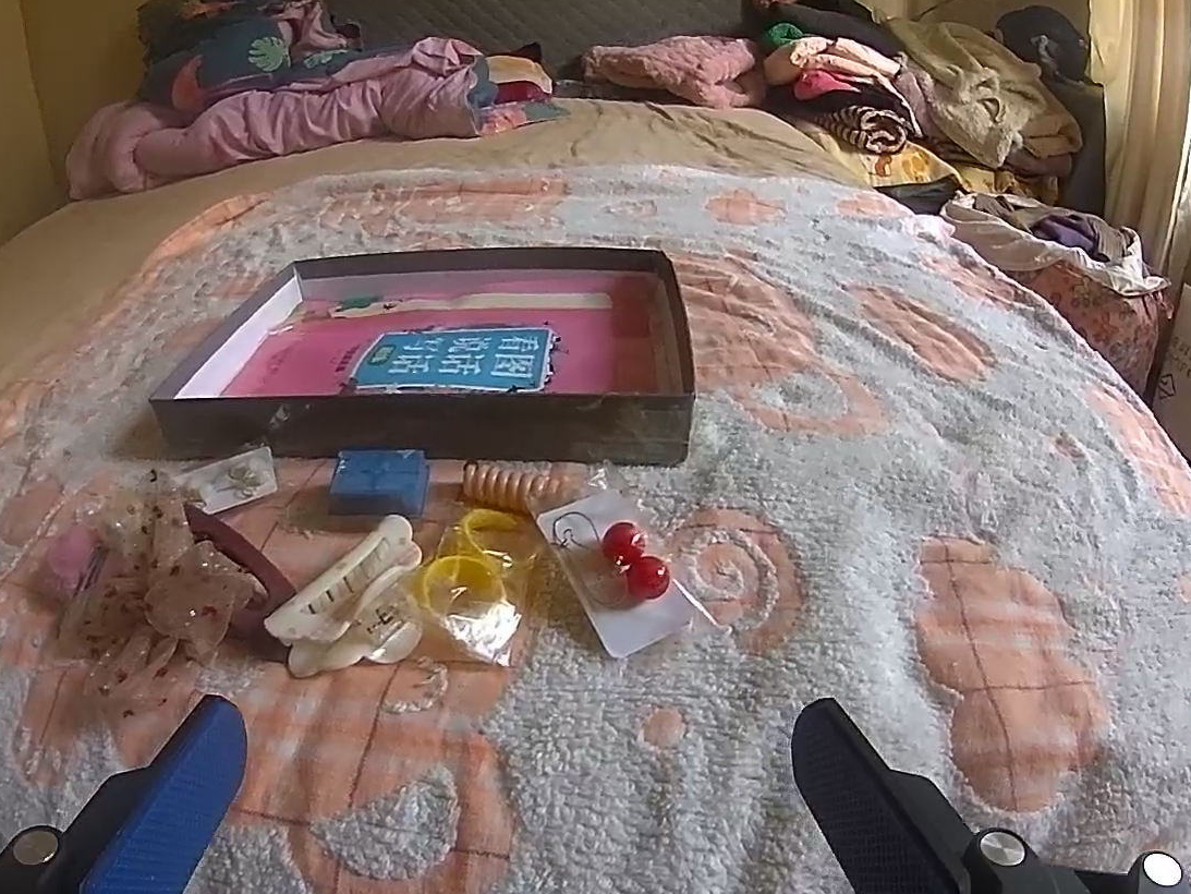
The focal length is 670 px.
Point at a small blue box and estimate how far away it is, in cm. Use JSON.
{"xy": [377, 482], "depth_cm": 29.2}
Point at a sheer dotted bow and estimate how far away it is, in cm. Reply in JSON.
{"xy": [157, 594], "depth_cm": 23.5}
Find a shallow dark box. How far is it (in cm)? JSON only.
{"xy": [418, 431], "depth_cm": 33.2}
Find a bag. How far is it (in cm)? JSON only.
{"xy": [468, 583], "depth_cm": 26.5}
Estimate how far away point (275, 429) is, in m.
0.340
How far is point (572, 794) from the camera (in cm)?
20.9
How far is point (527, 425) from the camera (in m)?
0.322
